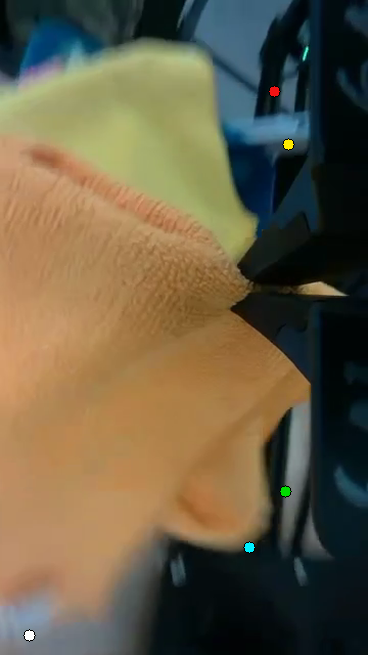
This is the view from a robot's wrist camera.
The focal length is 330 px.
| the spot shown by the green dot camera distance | 28 centimetres |
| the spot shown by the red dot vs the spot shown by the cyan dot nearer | The spot shown by the cyan dot |
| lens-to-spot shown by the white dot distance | 19 centimetres |
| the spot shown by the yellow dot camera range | 27 centimetres |
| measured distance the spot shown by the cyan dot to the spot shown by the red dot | 46 centimetres |
